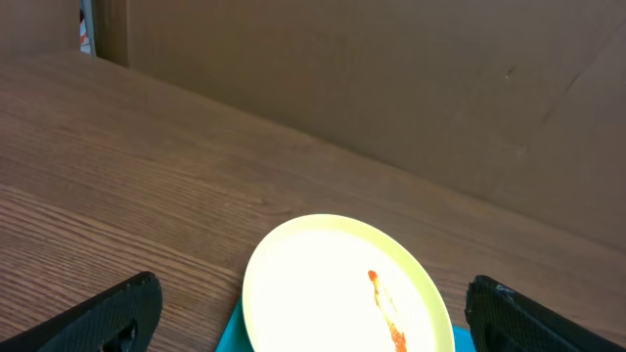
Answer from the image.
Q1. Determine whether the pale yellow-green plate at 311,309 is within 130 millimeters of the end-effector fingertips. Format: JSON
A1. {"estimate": false}

